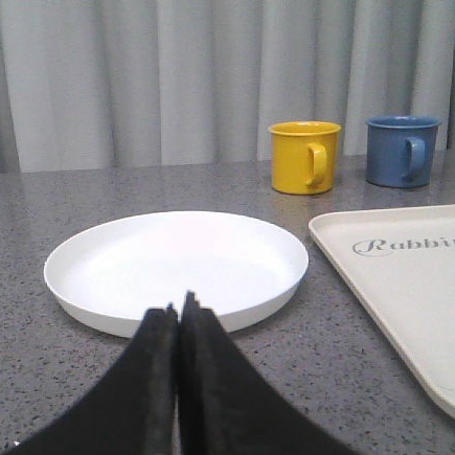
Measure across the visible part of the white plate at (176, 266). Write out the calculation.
Real size ≈ 17.7 cm
Edge pixels: (44, 280), (307, 266)
Apparent size = √((307 − 44)² + (280 − 266)²) = 263 px
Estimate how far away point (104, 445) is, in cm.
6.5
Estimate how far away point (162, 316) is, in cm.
11.6
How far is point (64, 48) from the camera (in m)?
0.67
